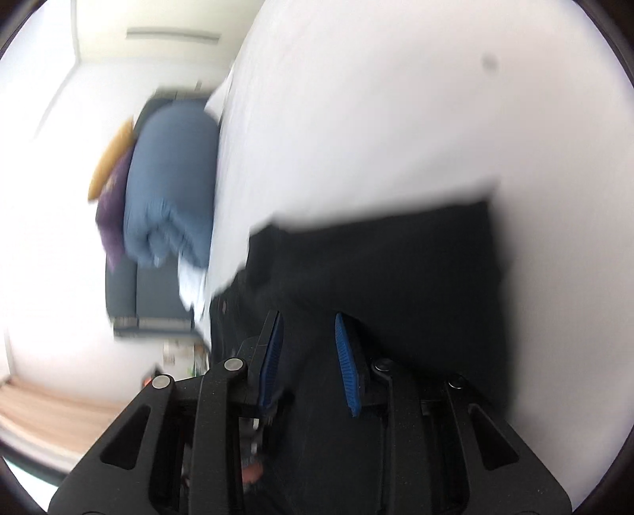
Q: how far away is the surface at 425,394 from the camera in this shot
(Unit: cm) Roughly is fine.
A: 6
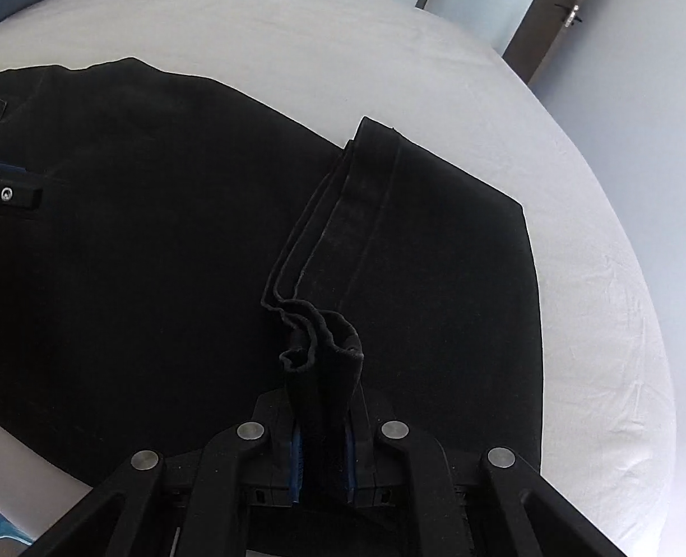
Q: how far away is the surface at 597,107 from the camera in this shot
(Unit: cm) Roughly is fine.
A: 127
